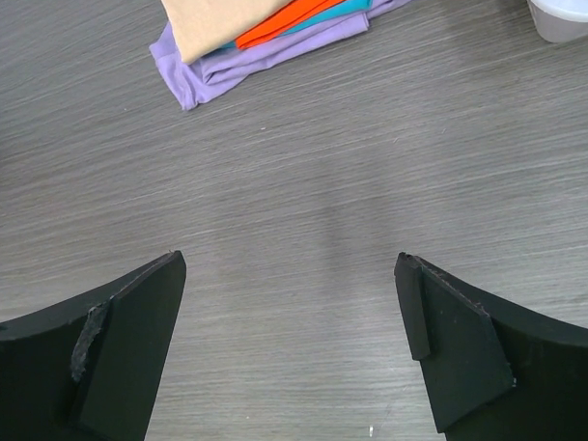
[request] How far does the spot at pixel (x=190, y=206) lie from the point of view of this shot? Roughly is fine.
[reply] 0.38 metres
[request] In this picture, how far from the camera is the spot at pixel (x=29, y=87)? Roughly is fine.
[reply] 0.48 metres
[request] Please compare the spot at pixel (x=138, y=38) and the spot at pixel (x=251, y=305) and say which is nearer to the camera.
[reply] the spot at pixel (x=251, y=305)
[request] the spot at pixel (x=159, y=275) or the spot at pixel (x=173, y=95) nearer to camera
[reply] the spot at pixel (x=159, y=275)
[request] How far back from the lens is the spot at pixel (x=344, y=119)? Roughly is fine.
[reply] 0.33 metres
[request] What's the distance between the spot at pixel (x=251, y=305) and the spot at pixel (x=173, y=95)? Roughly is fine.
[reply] 0.24 metres
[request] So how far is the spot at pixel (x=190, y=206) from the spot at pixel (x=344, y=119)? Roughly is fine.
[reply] 0.17 metres
